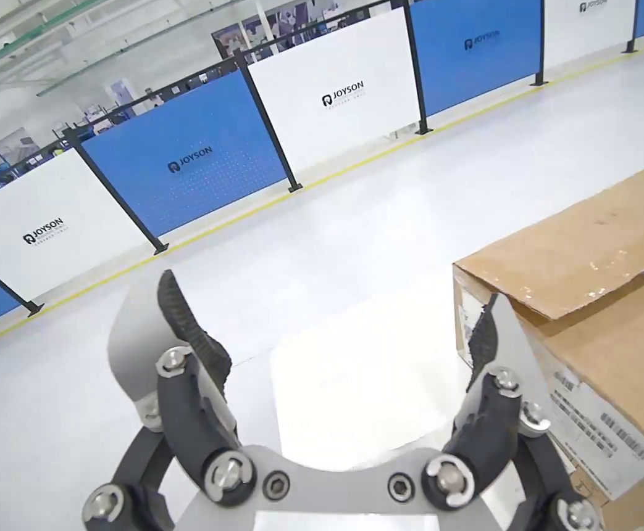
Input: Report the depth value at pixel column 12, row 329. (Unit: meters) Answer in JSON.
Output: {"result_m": 2.674}
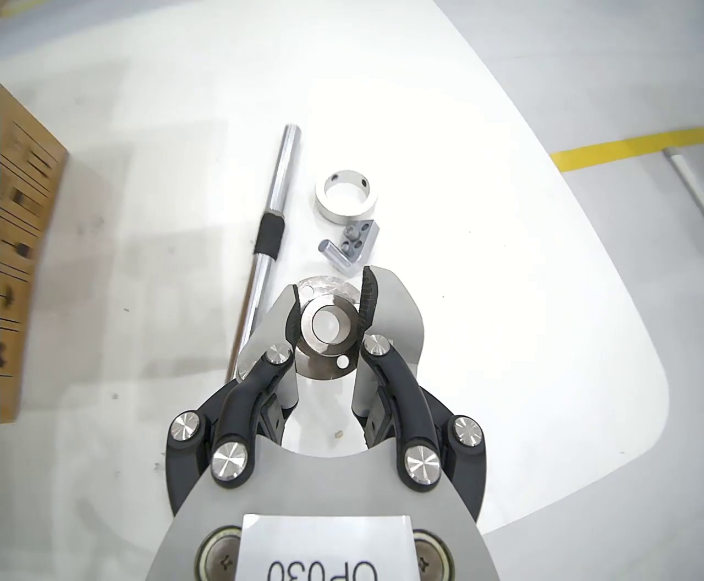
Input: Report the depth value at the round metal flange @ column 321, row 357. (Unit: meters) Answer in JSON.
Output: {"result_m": 0.114}
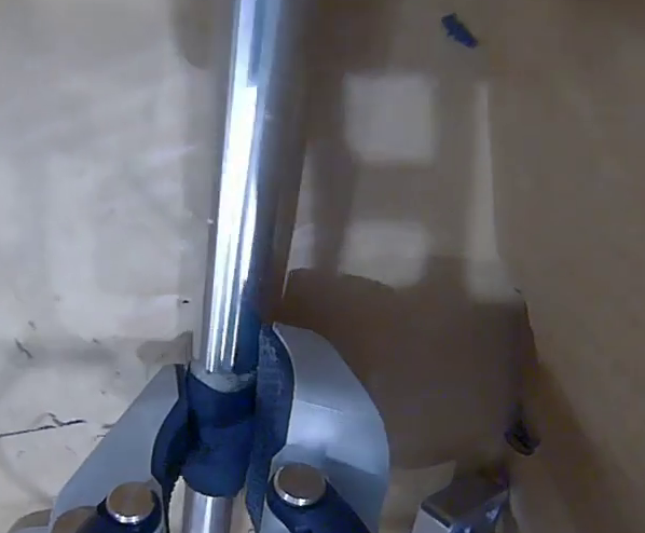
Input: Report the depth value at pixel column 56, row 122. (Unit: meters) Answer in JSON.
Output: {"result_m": 0.118}
